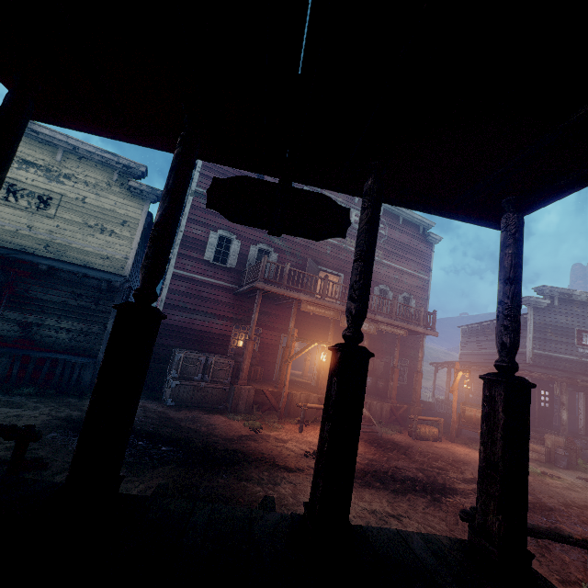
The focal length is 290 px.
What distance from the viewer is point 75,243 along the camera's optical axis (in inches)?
444

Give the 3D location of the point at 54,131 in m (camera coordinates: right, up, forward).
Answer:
(-8.99, 6.09, 11.04)

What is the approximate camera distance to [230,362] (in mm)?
11016

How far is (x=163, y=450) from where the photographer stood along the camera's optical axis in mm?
6262

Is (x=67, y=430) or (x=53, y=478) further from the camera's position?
(x=67, y=430)

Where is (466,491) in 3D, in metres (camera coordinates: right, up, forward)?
(4.18, -4.80, 7.13)

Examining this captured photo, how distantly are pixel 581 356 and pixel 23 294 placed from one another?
2689 centimetres

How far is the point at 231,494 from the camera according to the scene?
498 centimetres

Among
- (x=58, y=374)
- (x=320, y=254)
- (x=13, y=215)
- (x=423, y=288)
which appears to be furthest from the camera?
(x=423, y=288)

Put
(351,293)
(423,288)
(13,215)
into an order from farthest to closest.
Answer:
(423,288), (13,215), (351,293)

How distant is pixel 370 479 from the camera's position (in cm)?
681

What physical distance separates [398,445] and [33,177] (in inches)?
649

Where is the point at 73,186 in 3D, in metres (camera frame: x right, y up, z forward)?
(-8.58, 4.16, 11.41)

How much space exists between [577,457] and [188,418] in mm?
15601

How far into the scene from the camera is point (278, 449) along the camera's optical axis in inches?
300

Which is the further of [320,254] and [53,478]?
[320,254]

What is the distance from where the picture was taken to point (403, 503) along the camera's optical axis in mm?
5832

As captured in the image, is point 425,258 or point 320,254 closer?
point 320,254

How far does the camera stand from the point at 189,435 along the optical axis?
293 inches

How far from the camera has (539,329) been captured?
17.1m

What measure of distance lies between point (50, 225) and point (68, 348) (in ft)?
15.2

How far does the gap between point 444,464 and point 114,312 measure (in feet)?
38.7

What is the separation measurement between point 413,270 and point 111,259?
1713cm
